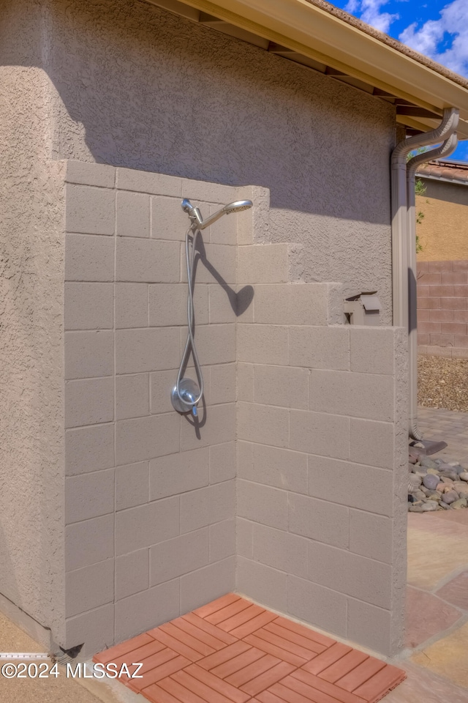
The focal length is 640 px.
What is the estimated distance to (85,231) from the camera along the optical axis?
2.97 meters

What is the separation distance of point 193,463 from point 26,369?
100 cm

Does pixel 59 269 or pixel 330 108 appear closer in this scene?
pixel 59 269

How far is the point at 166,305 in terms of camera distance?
3316 mm

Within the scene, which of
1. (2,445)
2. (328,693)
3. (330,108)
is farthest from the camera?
(330,108)

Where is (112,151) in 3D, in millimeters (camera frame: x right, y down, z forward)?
(-644, -1055, 3404)

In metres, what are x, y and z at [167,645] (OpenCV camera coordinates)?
(-0.32, 1.44, 3.15)

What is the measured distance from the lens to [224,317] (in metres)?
3.62

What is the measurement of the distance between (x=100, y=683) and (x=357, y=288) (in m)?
3.52

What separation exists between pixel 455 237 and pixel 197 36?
1188cm

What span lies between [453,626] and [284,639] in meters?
0.89

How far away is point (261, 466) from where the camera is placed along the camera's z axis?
3.58 m

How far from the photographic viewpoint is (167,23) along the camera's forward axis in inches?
145

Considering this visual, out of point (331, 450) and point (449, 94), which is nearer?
point (331, 450)

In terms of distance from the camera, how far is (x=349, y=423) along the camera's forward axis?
10.3 feet

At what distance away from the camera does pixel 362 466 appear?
310 cm

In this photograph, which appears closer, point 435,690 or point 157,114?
point 435,690

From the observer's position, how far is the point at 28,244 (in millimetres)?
3102

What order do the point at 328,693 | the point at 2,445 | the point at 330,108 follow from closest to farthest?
the point at 328,693 → the point at 2,445 → the point at 330,108

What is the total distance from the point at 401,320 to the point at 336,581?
10.3 ft

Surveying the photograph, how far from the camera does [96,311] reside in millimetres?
3025

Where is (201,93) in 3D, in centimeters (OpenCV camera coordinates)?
(-20, -155, 387)

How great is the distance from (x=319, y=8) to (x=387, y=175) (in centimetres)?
217
